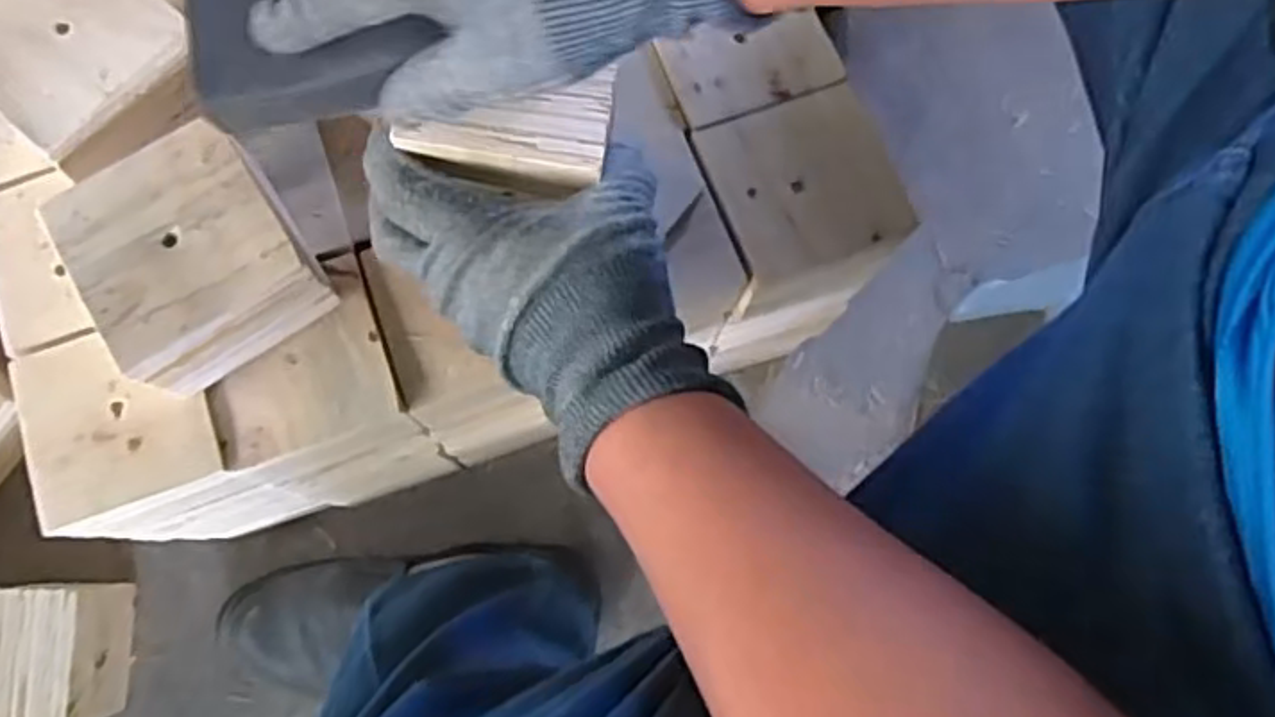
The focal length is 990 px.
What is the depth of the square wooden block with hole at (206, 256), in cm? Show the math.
Edge pixels: (123, 159), (246, 364)
Physical size ≈ 11.4 cm
Apparent size = √((246 − 123)² + (364 − 159)²) = 239 px
Distance = focal length × physical size ÷ apparent size = 990 × 11.4 ÷ 239 = 47.2 cm
